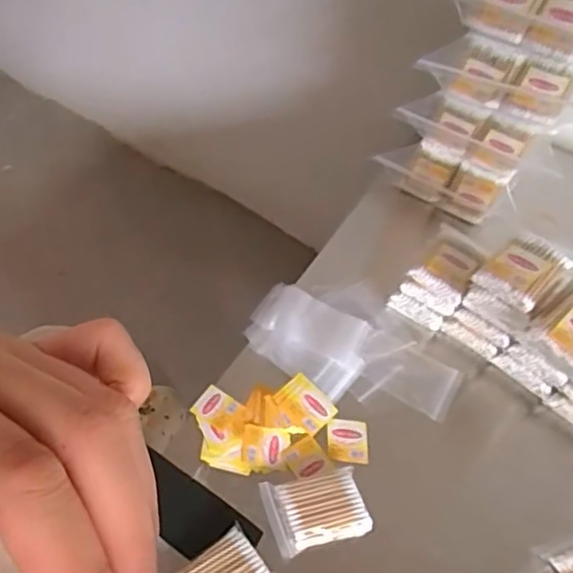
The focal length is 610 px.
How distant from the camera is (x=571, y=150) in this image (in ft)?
2.894

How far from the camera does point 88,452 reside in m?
0.136

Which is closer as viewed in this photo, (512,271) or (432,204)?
(512,271)

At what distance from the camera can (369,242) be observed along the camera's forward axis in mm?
871

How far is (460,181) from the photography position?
2.593 feet

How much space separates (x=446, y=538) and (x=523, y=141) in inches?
16.51

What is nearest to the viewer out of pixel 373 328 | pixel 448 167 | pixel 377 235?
pixel 373 328

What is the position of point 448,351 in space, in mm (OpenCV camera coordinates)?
(170, 72, 732)

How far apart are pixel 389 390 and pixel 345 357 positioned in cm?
5.4

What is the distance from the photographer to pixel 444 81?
716 mm

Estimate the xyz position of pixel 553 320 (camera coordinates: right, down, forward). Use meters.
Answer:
(0.231, 0.030, 0.618)

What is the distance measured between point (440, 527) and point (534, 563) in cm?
7.6

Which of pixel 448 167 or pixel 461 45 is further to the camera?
pixel 448 167

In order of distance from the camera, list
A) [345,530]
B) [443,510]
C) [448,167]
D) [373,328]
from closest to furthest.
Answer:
[345,530]
[443,510]
[373,328]
[448,167]

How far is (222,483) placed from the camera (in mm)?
593

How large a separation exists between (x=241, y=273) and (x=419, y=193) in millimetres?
523

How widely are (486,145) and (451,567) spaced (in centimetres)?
44.3

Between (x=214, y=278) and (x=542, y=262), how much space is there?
29.32 inches

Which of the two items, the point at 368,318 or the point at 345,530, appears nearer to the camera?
the point at 345,530

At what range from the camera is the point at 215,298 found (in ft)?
4.125

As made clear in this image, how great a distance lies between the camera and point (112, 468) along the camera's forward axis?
0.137m

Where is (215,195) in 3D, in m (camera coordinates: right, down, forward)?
(-0.162, -0.199, 1.349)

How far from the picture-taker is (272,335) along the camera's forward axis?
0.684 meters
